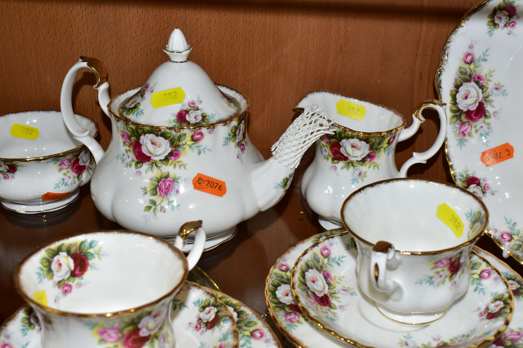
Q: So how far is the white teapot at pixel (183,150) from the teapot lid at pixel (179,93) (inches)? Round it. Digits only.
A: 2
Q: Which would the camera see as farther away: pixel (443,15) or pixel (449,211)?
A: pixel (443,15)
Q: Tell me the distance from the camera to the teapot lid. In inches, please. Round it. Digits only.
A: 27
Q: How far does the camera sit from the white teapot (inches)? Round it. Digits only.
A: 27
